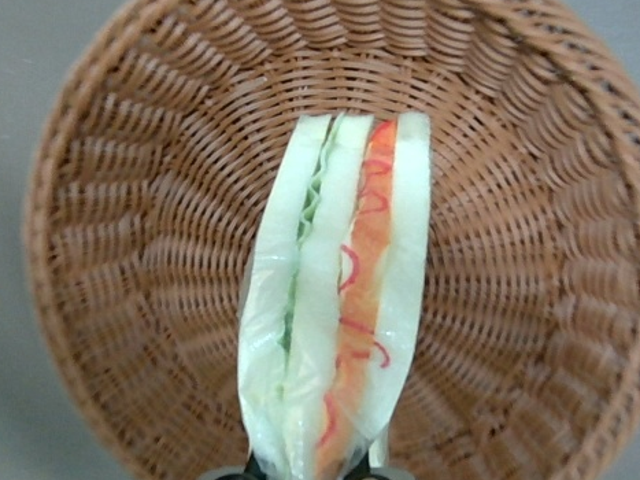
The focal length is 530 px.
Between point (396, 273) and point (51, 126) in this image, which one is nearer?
point (396, 273)

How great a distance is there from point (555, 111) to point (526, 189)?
4.3 cm

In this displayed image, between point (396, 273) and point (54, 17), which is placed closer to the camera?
point (396, 273)

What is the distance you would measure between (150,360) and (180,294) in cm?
4.1

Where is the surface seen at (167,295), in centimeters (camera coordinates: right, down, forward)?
(-8.3, 3.1, 29.7)

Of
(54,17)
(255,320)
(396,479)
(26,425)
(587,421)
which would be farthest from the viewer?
(26,425)

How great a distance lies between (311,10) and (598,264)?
168mm

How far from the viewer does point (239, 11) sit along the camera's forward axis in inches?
9.25

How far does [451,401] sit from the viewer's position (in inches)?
10.85

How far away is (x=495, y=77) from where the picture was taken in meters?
0.23

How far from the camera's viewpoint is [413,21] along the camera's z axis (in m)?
0.23

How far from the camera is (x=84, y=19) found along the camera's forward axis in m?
0.29

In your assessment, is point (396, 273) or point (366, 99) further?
point (366, 99)

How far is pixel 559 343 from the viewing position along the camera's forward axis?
0.829ft

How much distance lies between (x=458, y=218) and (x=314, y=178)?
0.349ft

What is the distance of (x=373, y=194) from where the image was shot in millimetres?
168

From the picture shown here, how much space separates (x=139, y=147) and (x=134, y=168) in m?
0.01

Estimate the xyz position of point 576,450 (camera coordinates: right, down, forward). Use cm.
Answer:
(11.6, 9.5, 22.6)

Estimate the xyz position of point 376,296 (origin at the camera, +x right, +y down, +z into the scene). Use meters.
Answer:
(0.016, 0.016, 0.150)

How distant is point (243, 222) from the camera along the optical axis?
0.915 feet

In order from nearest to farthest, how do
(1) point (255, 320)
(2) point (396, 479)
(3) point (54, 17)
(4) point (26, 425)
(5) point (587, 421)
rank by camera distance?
(2) point (396, 479) → (1) point (255, 320) → (5) point (587, 421) → (3) point (54, 17) → (4) point (26, 425)

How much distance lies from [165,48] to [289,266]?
137mm

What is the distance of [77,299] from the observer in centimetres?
27.3
